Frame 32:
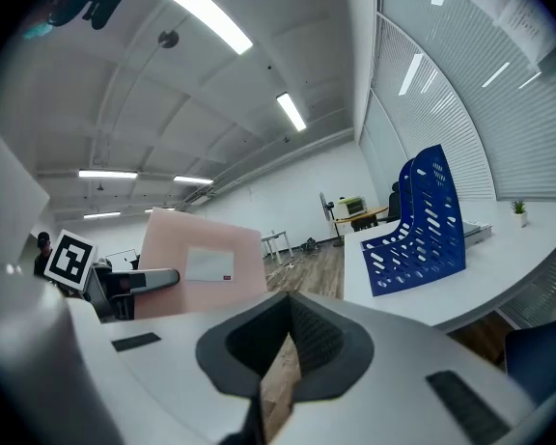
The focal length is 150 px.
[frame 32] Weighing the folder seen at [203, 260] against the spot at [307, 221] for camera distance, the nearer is the folder seen at [203, 260].
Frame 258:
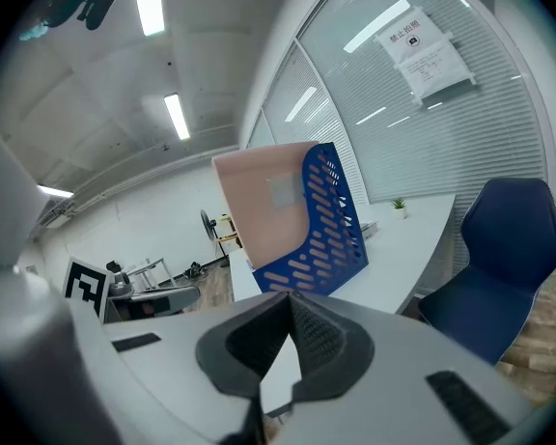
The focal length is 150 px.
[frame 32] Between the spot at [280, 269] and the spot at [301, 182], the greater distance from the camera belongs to the spot at [301, 182].
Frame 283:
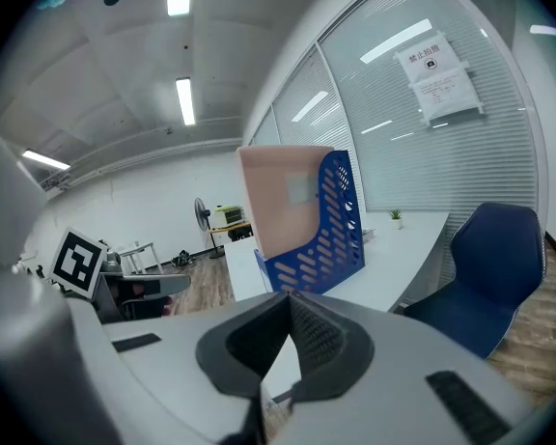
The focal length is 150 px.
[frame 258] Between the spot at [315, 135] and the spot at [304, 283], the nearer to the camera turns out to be the spot at [304, 283].
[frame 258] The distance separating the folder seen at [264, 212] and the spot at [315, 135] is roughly 1.2 m.
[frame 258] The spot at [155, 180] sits 3.2 m from the camera.
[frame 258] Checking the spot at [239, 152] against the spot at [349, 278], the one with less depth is the spot at [239, 152].
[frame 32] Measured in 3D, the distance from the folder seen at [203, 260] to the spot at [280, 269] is 3.1 m.
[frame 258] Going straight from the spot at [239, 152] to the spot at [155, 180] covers 4.5 m.
